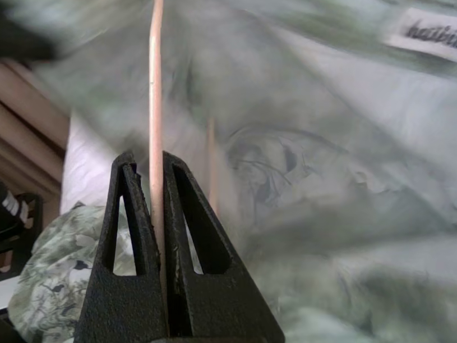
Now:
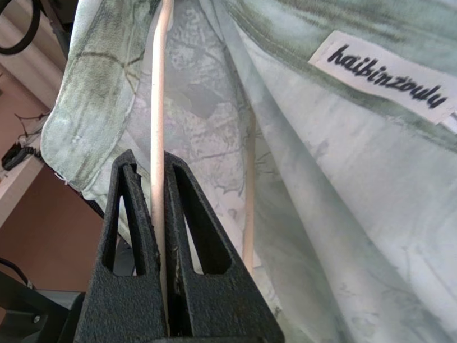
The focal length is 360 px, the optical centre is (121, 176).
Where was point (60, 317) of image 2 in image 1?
out of view
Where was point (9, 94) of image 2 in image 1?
out of view
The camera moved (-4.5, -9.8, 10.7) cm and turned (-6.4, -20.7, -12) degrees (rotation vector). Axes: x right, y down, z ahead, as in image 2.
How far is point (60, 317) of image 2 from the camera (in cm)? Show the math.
In image 1: out of view, so can't triangulate
Depth by eye ≈ 27.2 cm
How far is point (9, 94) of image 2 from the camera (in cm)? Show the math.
In image 1: out of view, so can't triangulate
Depth by eye ≈ 153.0 cm
